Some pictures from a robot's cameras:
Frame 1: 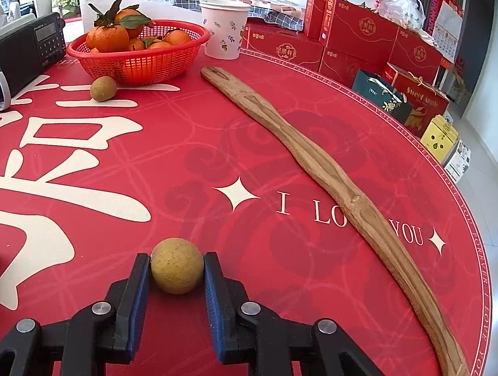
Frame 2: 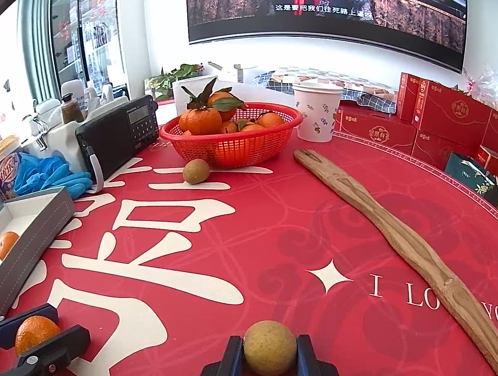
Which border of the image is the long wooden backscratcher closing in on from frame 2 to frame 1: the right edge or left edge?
left edge
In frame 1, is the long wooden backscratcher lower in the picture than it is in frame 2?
no
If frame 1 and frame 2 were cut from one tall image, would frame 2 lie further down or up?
up
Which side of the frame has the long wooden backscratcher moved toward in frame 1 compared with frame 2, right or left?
left
